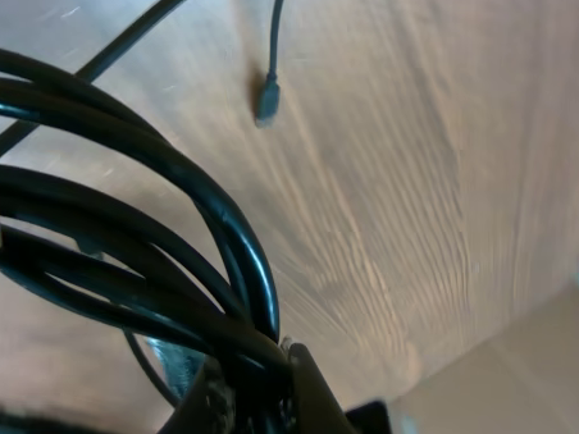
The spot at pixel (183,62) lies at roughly 24.3 cm from the camera.
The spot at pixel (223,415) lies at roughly 6.5 cm from the camera.
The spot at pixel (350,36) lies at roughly 28.2 cm from the camera.
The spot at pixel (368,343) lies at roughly 62.5 cm from the camera.
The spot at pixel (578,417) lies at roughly 76.2 cm from the camera.
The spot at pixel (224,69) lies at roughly 25.7 cm from the camera.
